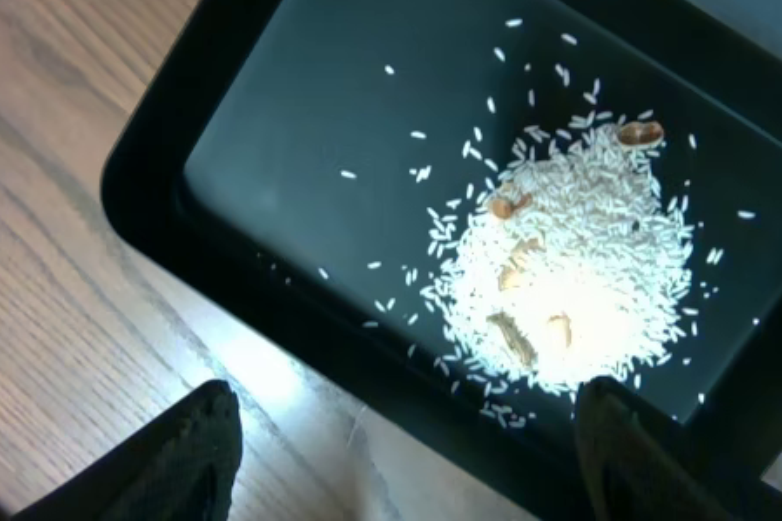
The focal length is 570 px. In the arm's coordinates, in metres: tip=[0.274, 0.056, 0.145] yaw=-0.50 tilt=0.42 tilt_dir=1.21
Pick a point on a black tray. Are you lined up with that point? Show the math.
Black tray: at (230, 199)
Where the gripper would land: (421, 270)
Gap right in the image: about -0.087 m
Gap up in the image: about 0.030 m
Image right, in the arm's axes = (cos(yaw), sin(yaw)) = (cos(-0.50), sin(-0.50)) = (0.878, -0.479)
Image up, in the arm's axes = (-sin(yaw), cos(yaw)) = (0.479, 0.878)
Move = gap right * image right + gap up * image up = -0.087 * (0.878, -0.479) + 0.030 * (0.479, 0.878) = (-0.062, 0.068) m
New position = tip + move = (0.274, 0.056) + (-0.062, 0.068) = (0.212, 0.124) m
Distance to move = sqrt((-0.062)^2 + 0.068^2) = 0.092 m
Lined up (within 0.02 m)? 0.092 >= 0.02, so no
